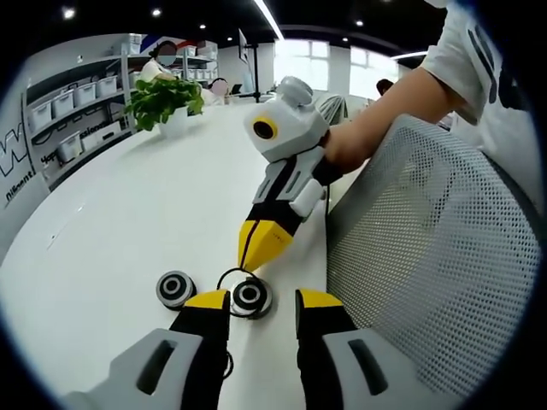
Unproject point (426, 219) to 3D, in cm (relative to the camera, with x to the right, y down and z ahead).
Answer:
(14.4, 1.0, 12.1)

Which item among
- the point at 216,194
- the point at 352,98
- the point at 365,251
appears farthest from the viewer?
the point at 352,98

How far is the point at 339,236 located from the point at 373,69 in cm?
568.9

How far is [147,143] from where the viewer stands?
642mm

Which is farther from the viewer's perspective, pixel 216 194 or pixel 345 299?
pixel 216 194

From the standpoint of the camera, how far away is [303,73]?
394.8 cm

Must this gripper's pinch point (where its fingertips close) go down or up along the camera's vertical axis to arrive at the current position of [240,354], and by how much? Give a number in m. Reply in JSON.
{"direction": "down", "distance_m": 0.069}

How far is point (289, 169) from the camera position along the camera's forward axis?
7.63 inches

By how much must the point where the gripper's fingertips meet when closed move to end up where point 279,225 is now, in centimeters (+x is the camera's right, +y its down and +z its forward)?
(0.4, -4.4, 3.1)

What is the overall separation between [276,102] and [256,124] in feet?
0.103

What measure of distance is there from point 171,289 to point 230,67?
5.753 meters

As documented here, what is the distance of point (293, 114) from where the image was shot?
0.495ft

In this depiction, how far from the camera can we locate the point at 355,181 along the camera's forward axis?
0.753 feet

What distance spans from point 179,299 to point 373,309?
0.622 feet

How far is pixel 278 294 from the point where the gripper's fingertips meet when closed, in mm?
62

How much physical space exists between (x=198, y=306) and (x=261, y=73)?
559.5 centimetres

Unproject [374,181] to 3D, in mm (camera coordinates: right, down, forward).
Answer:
(131, -34, 201)

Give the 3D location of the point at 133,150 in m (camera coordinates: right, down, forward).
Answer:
(-0.591, -0.250, 0.591)

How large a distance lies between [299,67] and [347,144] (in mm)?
5355

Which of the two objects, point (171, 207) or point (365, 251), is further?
point (171, 207)

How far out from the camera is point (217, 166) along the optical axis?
15.63 inches

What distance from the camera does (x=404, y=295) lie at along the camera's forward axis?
11.5 cm

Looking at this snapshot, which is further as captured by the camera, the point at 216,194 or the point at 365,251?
the point at 216,194

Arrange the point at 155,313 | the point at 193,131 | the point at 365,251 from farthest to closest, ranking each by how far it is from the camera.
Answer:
the point at 193,131 > the point at 365,251 > the point at 155,313

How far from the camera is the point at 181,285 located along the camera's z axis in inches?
6.01

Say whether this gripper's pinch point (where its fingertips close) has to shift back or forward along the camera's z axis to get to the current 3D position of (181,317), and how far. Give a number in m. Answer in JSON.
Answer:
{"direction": "back", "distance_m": 0.045}

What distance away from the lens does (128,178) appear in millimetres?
383
